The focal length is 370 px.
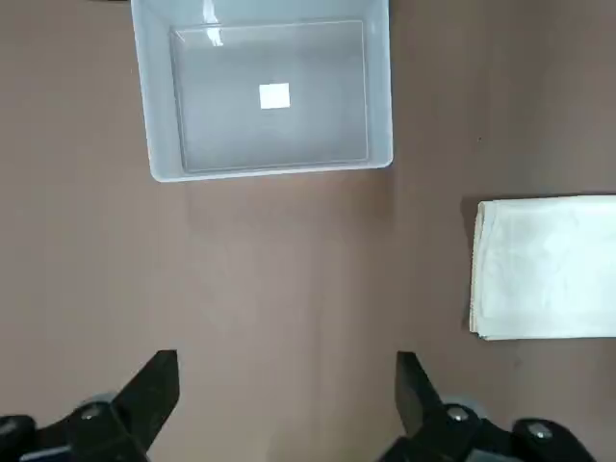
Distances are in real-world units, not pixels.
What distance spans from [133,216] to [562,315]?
0.730m

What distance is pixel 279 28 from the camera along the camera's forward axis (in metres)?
0.562

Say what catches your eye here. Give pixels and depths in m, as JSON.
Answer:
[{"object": "small white label", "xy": [274, 94], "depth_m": 0.578}]

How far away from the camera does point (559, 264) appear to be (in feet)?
2.007

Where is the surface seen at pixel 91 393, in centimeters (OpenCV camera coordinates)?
(-37.7, 27.2, 64.1)

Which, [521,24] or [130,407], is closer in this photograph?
[130,407]

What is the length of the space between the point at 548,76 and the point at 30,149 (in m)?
0.819

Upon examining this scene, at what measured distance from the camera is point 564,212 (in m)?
0.600

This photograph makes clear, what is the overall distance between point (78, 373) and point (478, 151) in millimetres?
764

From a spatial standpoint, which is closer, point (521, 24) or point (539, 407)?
point (521, 24)

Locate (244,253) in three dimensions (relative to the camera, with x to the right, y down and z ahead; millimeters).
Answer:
(-106, 28, 610)

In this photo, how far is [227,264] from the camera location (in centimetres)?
61.2

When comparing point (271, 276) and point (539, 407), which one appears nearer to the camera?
point (271, 276)

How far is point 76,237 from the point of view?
0.601 metres

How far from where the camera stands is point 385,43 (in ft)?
1.633

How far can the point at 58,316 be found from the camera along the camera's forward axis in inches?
24.40

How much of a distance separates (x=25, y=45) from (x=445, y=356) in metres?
0.830

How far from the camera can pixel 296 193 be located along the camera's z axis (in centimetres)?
59.9
